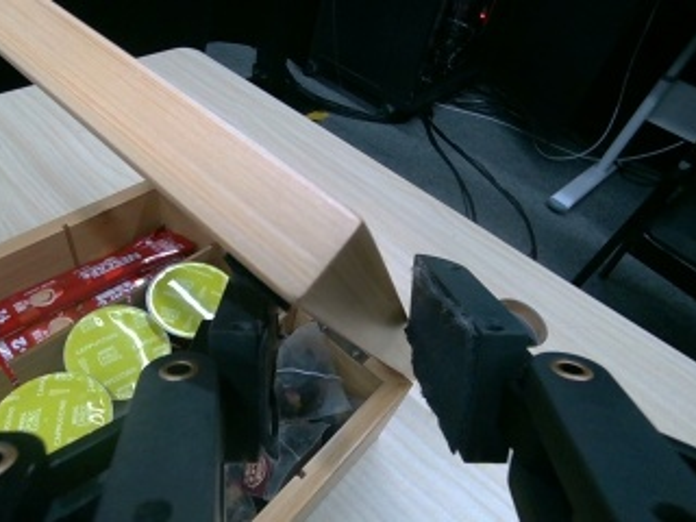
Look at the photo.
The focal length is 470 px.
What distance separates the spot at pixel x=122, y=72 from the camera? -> About 8.5 centimetres.
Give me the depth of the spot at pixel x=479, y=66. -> That's 207.1 centimetres.
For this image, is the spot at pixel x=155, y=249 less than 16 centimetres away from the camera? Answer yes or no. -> No
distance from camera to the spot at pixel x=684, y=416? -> Its depth is about 38.8 centimetres.
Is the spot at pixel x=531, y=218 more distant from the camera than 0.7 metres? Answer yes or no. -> Yes
